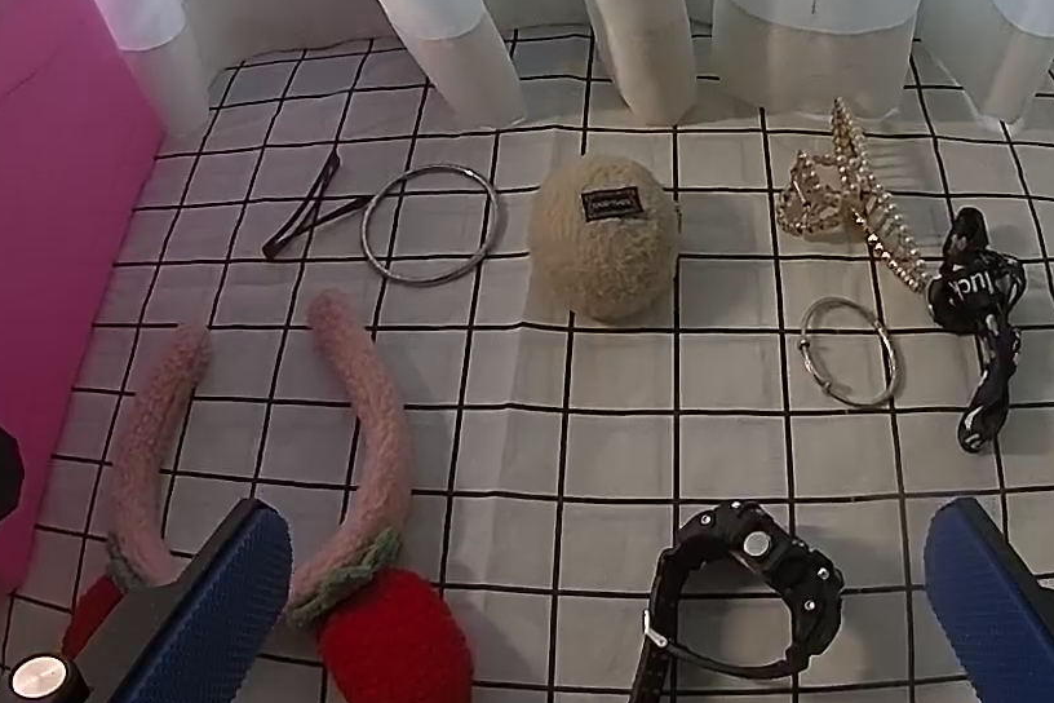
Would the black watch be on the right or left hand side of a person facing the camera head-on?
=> Left.
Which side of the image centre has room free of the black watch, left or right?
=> Left.
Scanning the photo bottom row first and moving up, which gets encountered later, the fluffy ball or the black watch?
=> The fluffy ball.
